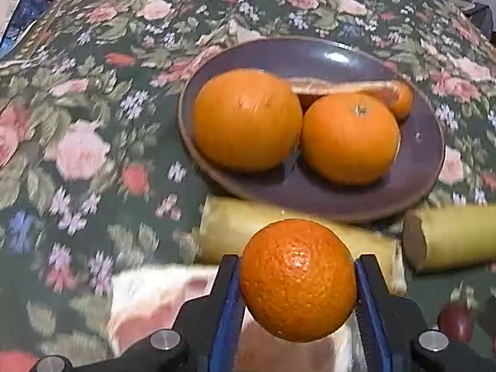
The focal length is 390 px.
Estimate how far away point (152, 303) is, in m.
0.164
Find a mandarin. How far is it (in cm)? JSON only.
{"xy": [297, 280], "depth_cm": 10.1}
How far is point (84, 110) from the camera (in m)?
0.244
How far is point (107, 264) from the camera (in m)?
0.182
